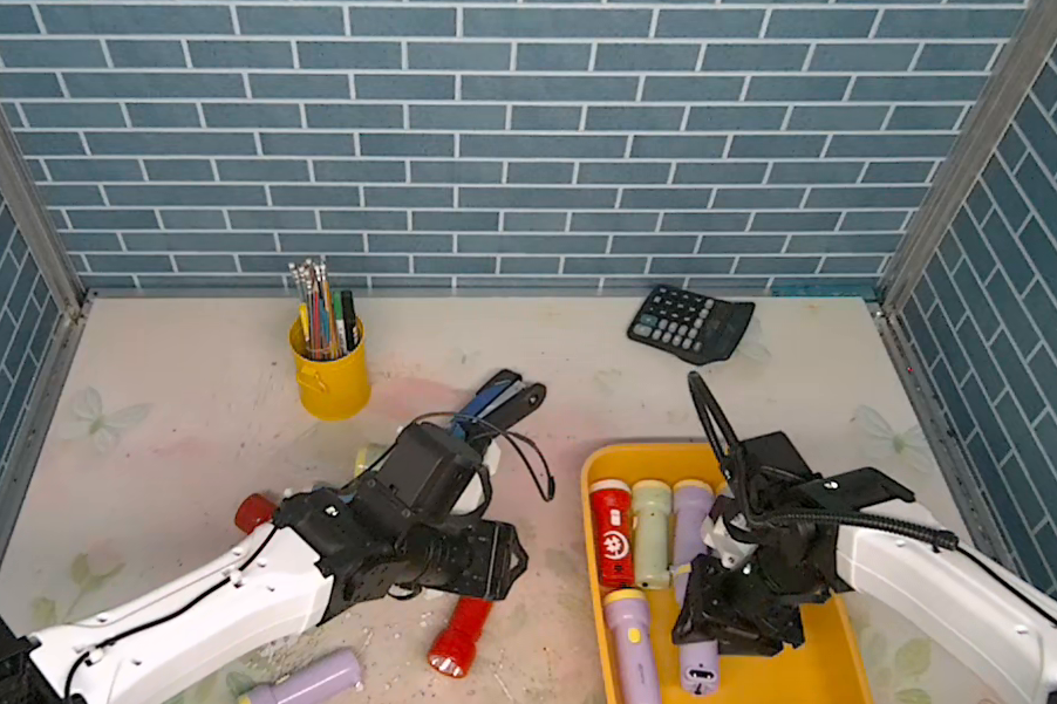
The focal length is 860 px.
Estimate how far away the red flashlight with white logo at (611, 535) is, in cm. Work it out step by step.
True size ≈ 12.3 cm
Endpoints: (611, 482), (611, 588)
Apparent size = 588 - 482 = 106 px
Depth = focal length * true size / apparent size = 860 * 12.3 / 106 = 99.8 cm
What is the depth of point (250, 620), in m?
0.527
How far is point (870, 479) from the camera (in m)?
0.646
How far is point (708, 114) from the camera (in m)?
1.061
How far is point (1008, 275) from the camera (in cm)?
104.3
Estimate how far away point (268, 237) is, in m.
1.210
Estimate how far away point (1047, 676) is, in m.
0.462
